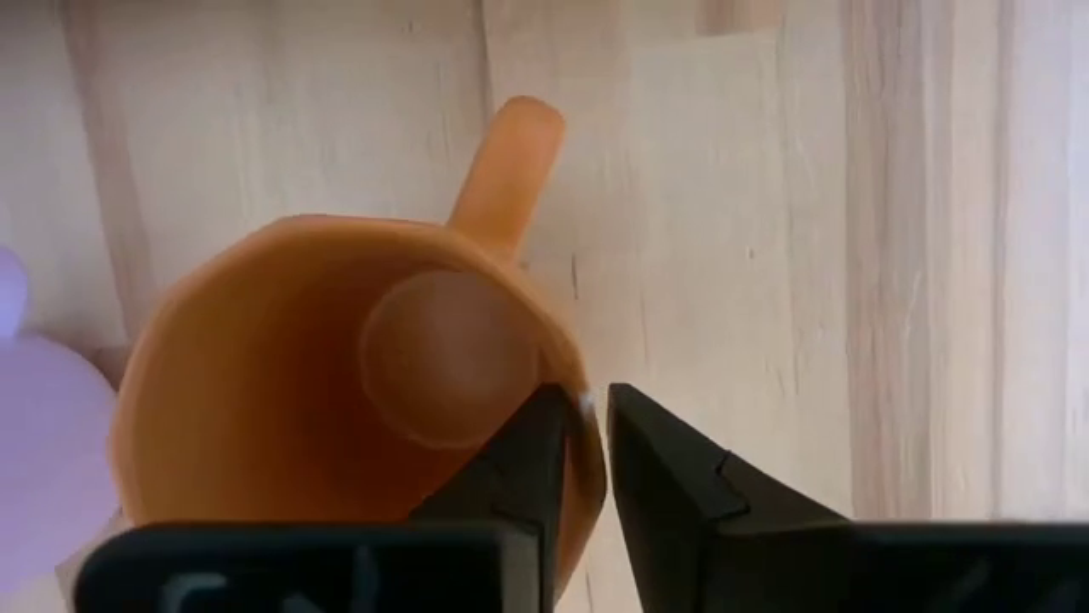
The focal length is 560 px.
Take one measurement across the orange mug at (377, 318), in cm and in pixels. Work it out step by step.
True span ≈ 7.2 cm
Endpoints: (178, 285), (577, 353)
Span in the image = √((577 - 178)² + (353 - 285)²) = 405 px
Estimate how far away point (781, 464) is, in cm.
19.6
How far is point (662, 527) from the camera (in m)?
0.075
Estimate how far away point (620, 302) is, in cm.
19.0
